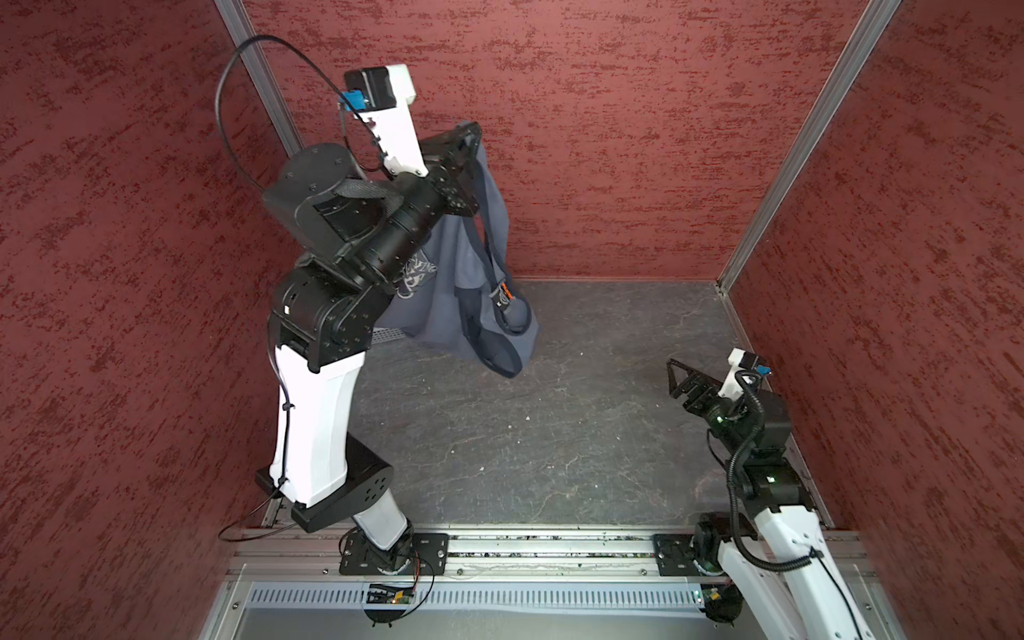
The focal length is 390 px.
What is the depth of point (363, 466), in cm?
46.7
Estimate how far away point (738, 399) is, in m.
0.70
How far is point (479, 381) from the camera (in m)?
1.01
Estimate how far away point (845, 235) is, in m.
0.82
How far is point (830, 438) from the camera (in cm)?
85.5
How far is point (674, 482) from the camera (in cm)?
84.7
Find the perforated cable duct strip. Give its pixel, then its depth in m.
(261, 596), 0.708 m
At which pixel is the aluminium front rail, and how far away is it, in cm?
(252, 556), 75.5 cm
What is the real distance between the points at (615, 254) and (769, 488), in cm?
78.9
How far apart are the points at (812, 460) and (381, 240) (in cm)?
106.8
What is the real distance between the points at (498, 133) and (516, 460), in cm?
75.7
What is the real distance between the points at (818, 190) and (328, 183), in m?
1.05
